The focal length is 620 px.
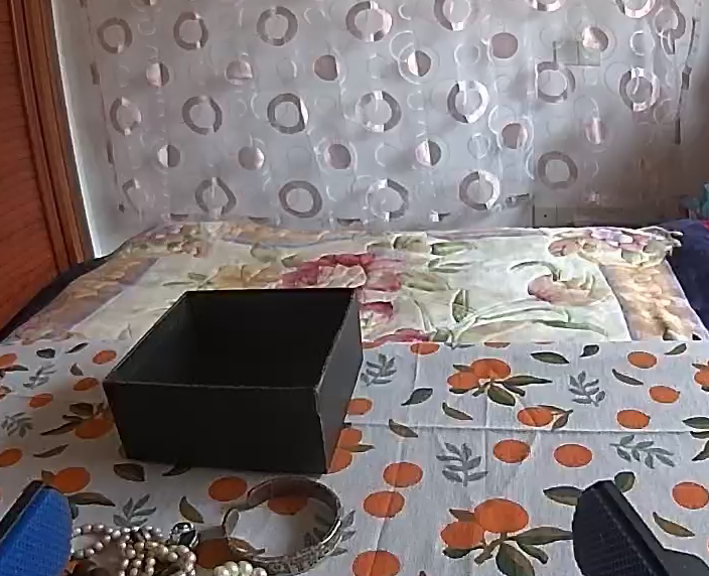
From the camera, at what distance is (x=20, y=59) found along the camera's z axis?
3.994 ft

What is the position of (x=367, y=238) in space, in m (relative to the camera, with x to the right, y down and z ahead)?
(0.031, -0.120, 1.499)

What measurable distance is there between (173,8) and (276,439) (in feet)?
7.07

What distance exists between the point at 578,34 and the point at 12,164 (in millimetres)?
1785

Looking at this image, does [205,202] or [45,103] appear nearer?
[45,103]

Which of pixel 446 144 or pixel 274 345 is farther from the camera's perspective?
pixel 446 144

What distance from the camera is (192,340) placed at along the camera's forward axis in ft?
1.43

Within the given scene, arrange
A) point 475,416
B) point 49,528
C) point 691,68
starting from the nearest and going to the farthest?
point 49,528 → point 475,416 → point 691,68

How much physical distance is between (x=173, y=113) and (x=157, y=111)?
0.224ft

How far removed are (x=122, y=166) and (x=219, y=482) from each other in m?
2.24

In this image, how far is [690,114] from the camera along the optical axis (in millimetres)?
1944

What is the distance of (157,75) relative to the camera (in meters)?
2.16

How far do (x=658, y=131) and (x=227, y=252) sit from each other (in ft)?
5.10

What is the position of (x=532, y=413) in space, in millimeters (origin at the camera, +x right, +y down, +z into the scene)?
(108, 75, 360)

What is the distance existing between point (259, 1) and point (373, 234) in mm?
1085

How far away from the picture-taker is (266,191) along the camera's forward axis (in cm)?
229.2

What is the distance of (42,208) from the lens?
4.393 feet

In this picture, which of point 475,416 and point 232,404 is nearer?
point 232,404

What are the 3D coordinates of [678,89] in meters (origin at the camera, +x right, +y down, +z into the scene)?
(1.153, -0.713, 1.912)

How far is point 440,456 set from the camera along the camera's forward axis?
13.10 inches

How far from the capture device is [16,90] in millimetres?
1222

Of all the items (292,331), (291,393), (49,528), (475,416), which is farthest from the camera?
(292,331)

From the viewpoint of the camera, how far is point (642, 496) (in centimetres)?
28.2
